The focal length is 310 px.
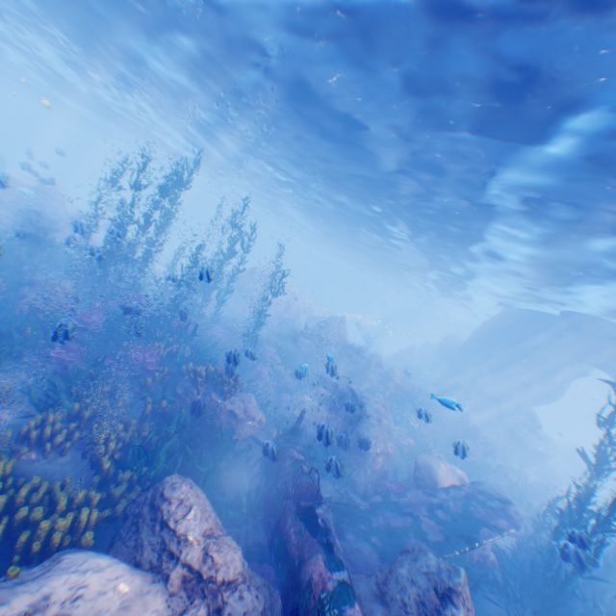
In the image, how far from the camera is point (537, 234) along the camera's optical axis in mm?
14648

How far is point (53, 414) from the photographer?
6.95 m

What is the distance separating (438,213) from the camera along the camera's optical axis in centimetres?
1762

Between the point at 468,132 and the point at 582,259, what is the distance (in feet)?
31.9

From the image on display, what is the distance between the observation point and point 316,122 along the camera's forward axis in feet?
47.6

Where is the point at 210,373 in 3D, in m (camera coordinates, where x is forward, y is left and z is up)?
(11.60, 3.68, -2.48)

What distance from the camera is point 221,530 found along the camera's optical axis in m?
5.56

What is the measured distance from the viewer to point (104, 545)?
17.7 feet

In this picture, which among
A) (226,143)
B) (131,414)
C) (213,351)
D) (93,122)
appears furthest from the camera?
(93,122)

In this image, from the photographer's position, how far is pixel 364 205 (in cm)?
2236

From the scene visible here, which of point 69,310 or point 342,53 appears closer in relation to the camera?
point 342,53

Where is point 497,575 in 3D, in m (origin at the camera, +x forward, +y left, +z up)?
(10.20, -6.27, -8.85)

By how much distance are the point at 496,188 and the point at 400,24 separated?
756cm

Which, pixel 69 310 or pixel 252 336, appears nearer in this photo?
pixel 69 310

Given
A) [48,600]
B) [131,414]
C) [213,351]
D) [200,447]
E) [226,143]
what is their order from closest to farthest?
[48,600], [200,447], [131,414], [213,351], [226,143]

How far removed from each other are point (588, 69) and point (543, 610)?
1299 cm

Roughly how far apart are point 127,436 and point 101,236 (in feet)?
113

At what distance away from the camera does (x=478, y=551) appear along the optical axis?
9.62 meters

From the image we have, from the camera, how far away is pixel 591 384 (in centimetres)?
5659

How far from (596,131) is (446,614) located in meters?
11.5

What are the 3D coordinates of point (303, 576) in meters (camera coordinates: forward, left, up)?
(4.87, 0.07, -4.24)

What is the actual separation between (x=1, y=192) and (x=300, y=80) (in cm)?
2243
